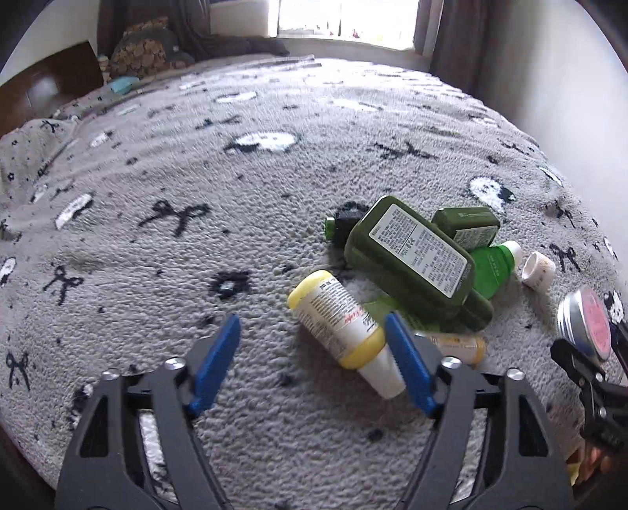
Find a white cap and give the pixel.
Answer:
(538, 270)

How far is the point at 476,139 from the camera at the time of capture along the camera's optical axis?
363 millimetres

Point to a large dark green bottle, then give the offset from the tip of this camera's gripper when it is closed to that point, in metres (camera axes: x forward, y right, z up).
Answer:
(415,255), offset (-0.003, 0.057, 0.033)

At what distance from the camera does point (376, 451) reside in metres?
0.10

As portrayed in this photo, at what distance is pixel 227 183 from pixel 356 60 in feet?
4.86

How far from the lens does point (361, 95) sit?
0.44m

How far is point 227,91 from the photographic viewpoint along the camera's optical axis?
1.481ft

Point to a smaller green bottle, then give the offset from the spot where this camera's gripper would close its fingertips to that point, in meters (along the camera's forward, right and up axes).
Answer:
(466, 227), offset (0.024, 0.114, 0.053)

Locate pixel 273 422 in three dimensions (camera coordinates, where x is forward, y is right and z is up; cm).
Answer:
(10.5, -2.2, -9.2)

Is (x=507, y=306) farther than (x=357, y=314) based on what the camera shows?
Yes

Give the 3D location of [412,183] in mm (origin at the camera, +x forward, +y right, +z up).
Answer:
(243, 108, 76)

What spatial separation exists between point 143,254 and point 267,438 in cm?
17.5

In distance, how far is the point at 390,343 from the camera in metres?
0.10

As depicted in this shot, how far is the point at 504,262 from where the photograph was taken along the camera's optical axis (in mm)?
160

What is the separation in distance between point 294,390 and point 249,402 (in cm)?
2.7

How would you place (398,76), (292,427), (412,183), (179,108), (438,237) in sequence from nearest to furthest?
(292,427) < (438,237) < (412,183) < (179,108) < (398,76)

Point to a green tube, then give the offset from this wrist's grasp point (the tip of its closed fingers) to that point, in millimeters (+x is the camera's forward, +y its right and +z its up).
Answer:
(492, 267), offset (29, 147, 22)

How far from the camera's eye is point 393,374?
10.8 centimetres

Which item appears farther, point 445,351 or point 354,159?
point 354,159

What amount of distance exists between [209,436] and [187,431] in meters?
0.08

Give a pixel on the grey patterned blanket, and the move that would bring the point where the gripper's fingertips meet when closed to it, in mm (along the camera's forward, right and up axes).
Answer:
(196, 255), offset (44, -93, 32)

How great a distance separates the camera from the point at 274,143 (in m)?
0.28
